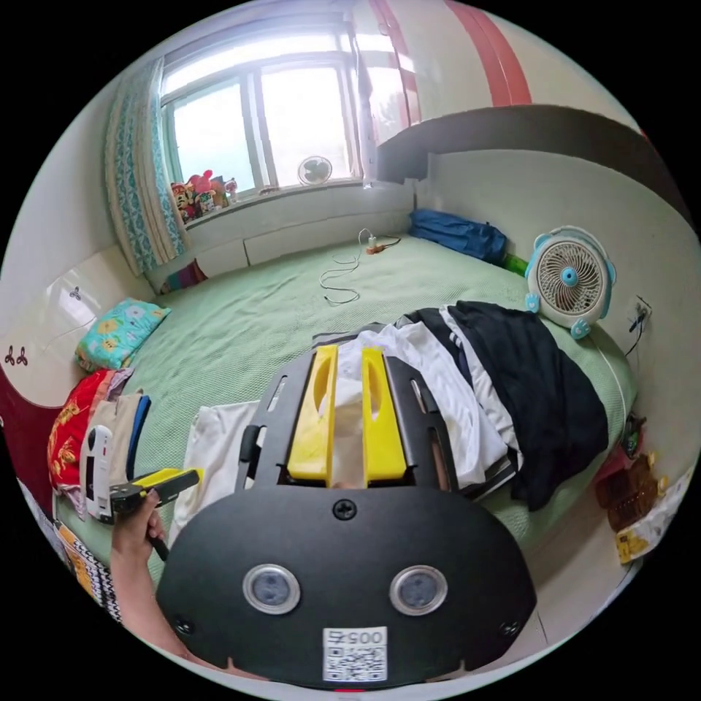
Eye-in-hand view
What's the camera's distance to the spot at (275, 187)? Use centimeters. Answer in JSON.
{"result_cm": 101.3}

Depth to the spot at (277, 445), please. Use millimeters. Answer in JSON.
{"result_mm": 65}

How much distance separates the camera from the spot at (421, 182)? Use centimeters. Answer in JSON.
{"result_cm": 108.5}

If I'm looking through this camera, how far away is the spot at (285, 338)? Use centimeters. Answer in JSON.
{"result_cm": 50.1}

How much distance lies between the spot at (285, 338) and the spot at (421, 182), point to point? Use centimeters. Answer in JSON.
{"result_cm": 145.2}

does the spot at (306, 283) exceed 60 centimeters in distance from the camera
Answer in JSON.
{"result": true}

